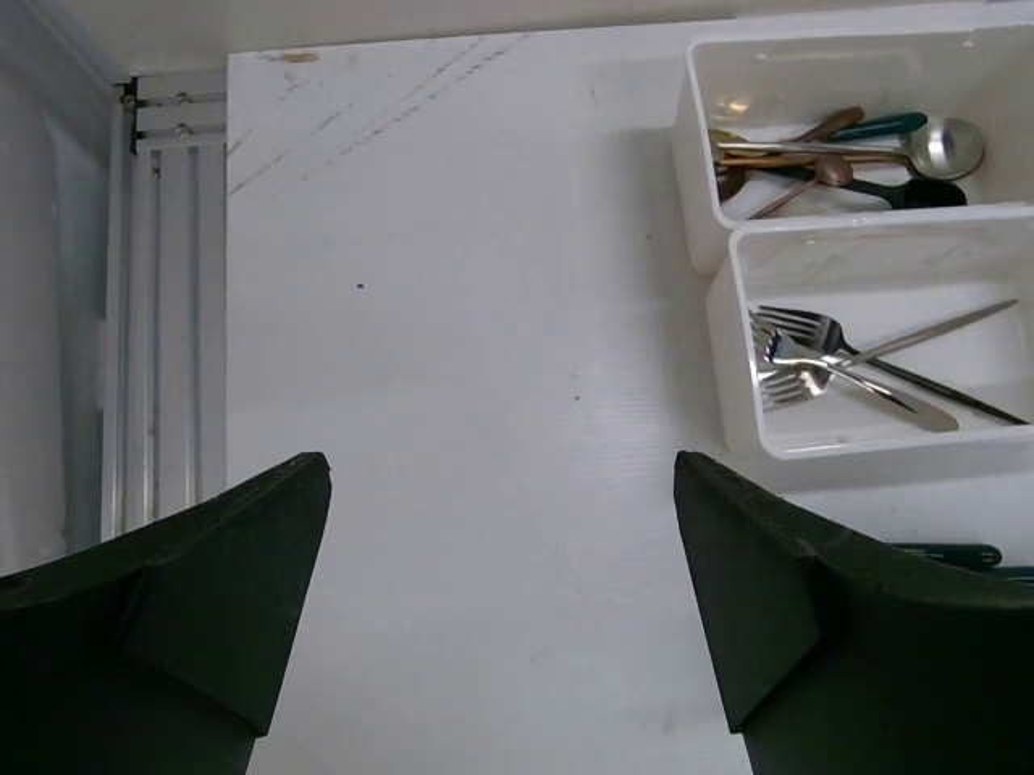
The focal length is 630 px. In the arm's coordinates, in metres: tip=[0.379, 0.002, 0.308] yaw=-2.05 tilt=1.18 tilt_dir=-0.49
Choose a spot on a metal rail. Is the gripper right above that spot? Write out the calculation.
Metal rail: at (162, 291)
Going straight down, the gripper lands at: (500, 542)
Gap right in the image ≈ -0.262 m
Gap up in the image ≈ 0.190 m
Image right, in the arm's axes = (cos(yaw), sin(yaw)) = (cos(-2.05), sin(-2.05)) = (-0.461, -0.887)
Image up, in the arm's axes = (-sin(yaw), cos(yaw)) = (0.887, -0.461)
Move = gap right × image right + gap up × image up = -0.262 × (-0.461, -0.887) + 0.190 × (0.887, -0.461) = (0.289, 0.145) m
Goal = tip + move = (0.379, 0.002) + (0.289, 0.145) = (0.668, 0.147) m
Length of the move = √(0.289² + 0.145²) = 0.323 m
Lined up (within 0.02 m)? 0.323 ≥ 0.02, so no
